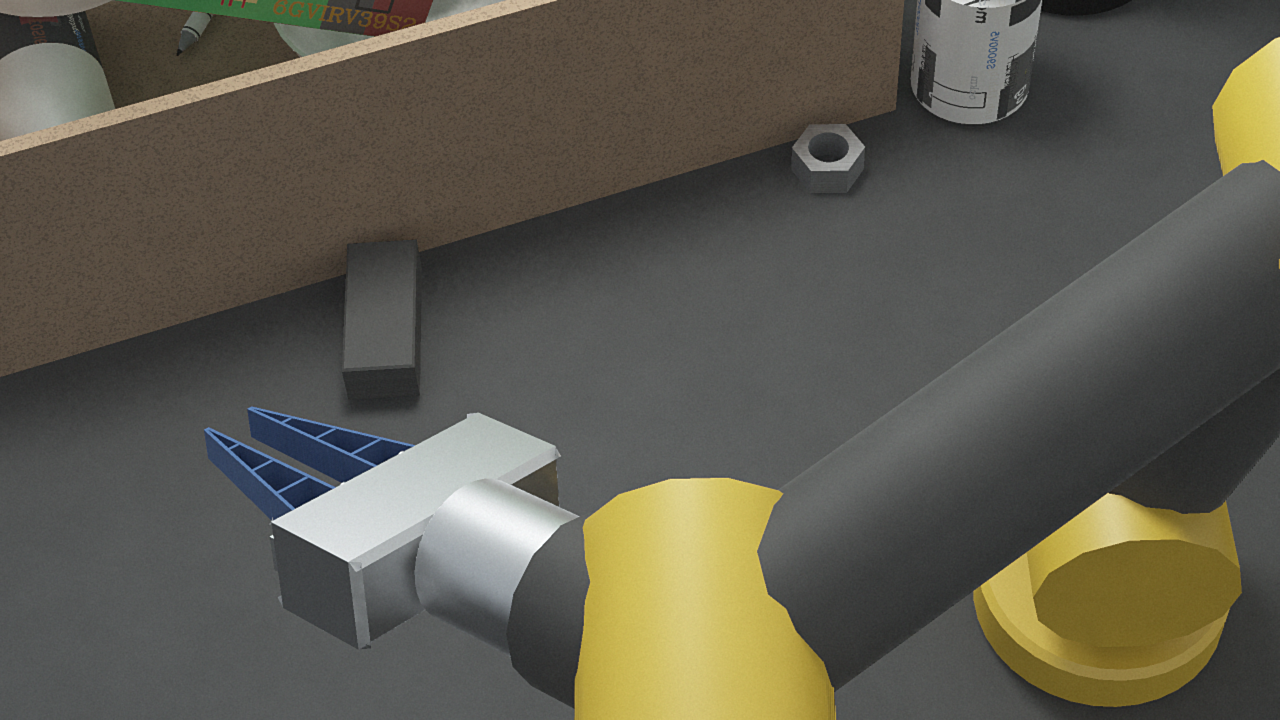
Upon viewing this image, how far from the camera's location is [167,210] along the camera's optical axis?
1.233 metres

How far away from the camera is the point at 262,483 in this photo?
97.9 cm

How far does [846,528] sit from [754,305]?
47.2 cm

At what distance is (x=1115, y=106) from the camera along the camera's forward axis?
4.547ft

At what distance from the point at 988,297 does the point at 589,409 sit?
24.5 centimetres

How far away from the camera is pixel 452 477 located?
3.121 ft

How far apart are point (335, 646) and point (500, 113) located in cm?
32.0

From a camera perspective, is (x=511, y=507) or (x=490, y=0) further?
(x=490, y=0)

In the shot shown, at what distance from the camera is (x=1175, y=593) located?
1.061 m

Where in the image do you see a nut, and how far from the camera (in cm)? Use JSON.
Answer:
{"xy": [831, 145], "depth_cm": 136.2}

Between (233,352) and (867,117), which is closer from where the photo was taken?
(233,352)

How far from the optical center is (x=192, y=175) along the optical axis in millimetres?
1220

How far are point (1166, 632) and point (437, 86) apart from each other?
1.614 ft

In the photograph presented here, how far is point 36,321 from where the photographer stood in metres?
1.263

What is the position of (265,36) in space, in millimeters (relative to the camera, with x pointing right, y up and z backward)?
(-245, 212, -1448)

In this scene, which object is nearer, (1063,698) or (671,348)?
(1063,698)

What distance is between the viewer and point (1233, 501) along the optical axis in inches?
47.39

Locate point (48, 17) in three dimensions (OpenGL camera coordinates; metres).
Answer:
(-0.364, 0.211, -1.361)
